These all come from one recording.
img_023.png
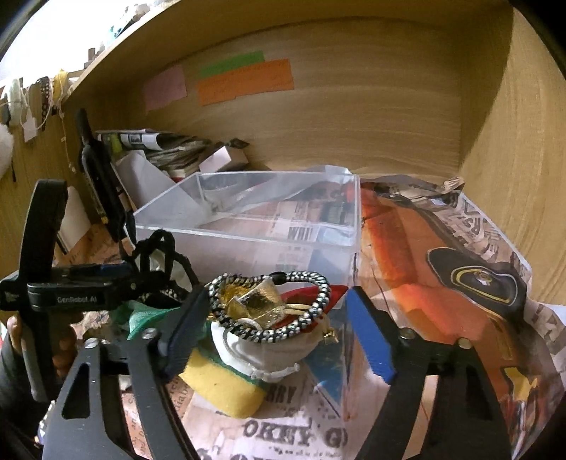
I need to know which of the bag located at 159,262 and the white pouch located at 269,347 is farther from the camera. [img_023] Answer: bag
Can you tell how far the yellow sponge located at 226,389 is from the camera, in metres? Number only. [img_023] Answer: 0.10
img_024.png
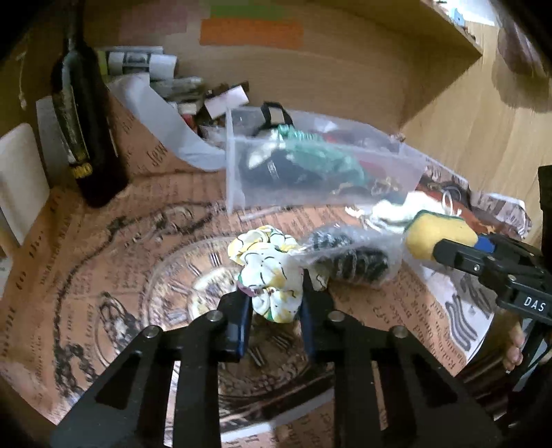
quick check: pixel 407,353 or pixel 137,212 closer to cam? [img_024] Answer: pixel 407,353
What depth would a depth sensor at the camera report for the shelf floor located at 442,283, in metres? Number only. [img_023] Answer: 0.18
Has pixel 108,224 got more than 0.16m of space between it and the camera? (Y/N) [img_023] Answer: Y
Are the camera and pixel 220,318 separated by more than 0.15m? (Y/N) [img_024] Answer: N
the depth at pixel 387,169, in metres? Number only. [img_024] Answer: 0.21
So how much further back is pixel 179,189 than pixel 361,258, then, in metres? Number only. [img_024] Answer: 0.11
